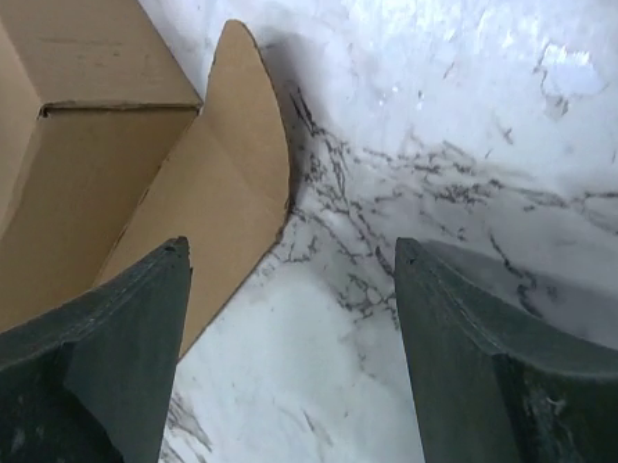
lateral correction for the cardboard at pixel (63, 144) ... Left.
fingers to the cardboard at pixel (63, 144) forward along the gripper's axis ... 4.4cm.
